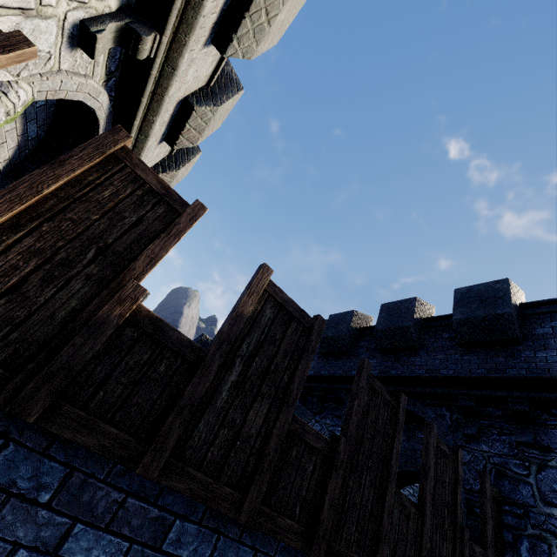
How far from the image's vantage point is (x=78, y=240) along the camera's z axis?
7.26ft

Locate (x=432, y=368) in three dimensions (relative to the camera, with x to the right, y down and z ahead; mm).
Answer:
(4327, 2523, 7801)

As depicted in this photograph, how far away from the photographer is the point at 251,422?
8.91ft

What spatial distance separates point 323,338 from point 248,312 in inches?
356

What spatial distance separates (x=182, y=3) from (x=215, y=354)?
13.8 ft

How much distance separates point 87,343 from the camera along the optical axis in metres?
2.02

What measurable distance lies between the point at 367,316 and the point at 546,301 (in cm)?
568

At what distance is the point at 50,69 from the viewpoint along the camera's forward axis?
10.2ft

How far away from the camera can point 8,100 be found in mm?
2770

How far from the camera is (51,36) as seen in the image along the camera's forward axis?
2.82 meters

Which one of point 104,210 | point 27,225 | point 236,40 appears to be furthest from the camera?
point 236,40

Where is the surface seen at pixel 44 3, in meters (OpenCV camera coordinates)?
(-2.12, -2.49, 2.53)

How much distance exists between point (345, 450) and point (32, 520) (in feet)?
9.26

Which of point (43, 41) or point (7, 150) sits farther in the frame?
point (7, 150)

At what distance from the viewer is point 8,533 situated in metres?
1.77

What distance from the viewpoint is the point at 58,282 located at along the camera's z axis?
2066 millimetres

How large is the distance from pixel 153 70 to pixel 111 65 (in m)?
0.56

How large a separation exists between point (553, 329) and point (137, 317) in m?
8.55

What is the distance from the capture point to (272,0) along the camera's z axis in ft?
13.5

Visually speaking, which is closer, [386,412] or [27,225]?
[27,225]

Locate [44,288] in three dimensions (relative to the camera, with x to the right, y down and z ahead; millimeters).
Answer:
(-1685, 72, 2008)

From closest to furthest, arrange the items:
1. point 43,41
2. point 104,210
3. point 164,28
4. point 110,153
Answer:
point 104,210 < point 110,153 < point 43,41 < point 164,28

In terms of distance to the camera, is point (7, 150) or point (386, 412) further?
point (7, 150)
